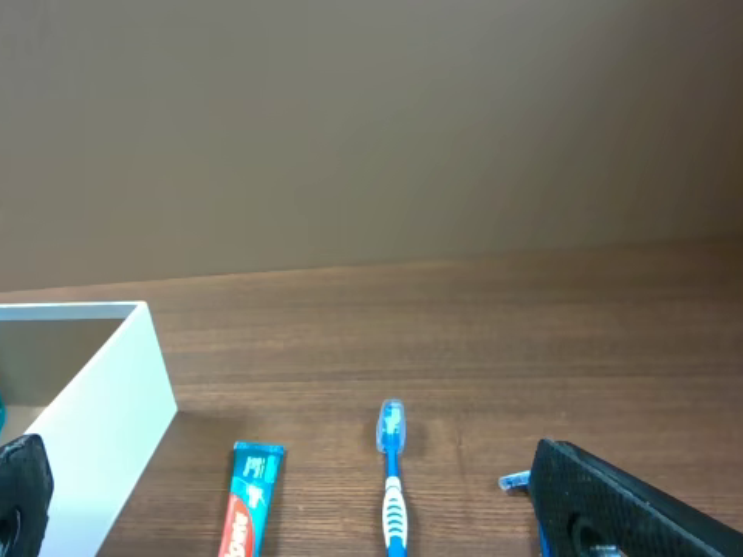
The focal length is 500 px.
1. Moving the toothpaste tube the least distance sideways to touch a side border, which border, left or right, would it touch?
left
2. If the two vertical halves of the frame changed places, would the toothpaste tube be found to the left of the centre line?
no
3. As a diptych made by cutting this image in two, which panel omits the part of the box at <68, 356>, left or right?
right
